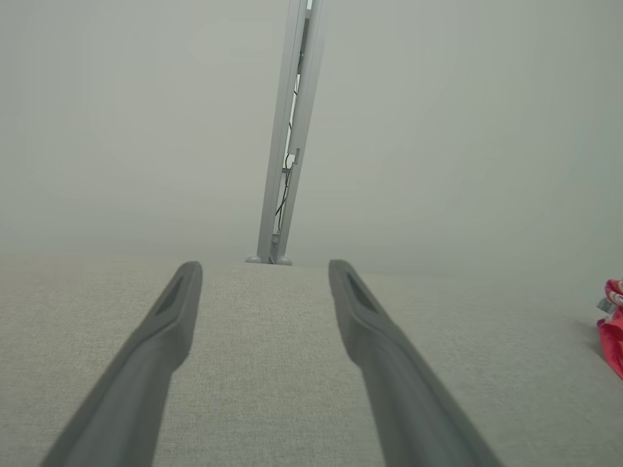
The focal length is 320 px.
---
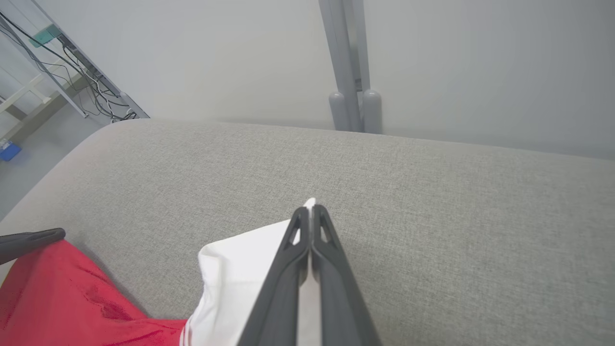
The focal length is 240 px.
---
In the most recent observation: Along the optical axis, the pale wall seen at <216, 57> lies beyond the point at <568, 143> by 0.197 metres.
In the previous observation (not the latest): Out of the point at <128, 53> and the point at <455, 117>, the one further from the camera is the point at <455, 117>.
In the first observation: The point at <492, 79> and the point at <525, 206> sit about 0.322 metres from each other.
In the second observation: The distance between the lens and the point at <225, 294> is 0.147 metres.
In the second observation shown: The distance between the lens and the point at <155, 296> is 0.191 metres.
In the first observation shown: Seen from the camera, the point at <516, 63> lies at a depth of 0.674 metres.
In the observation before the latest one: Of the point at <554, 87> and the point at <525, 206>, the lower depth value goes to the point at <554, 87>.
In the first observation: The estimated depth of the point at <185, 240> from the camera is 0.691 metres.
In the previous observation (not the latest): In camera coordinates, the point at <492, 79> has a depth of 0.680 metres.
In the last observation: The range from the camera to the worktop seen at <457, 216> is 0.181 metres.
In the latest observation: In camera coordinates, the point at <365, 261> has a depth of 0.172 metres.
